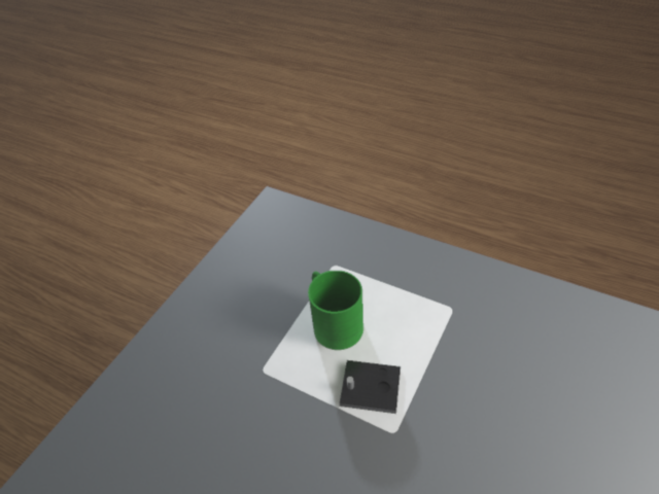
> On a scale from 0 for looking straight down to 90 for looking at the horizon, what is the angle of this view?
43°
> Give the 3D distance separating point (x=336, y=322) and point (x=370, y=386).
11.8 cm
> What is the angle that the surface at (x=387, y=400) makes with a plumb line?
90°
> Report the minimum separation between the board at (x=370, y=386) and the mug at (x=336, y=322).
2.7 cm
